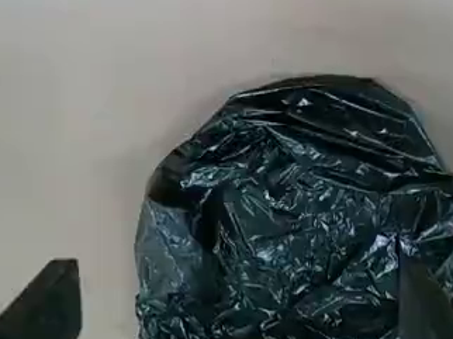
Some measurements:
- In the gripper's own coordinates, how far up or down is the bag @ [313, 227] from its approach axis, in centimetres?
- It's 12.5 centimetres down.
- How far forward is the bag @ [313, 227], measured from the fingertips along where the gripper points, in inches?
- 14.2 inches in the pointing direction.
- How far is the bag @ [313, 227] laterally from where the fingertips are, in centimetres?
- Approximately 4.1 centimetres right.
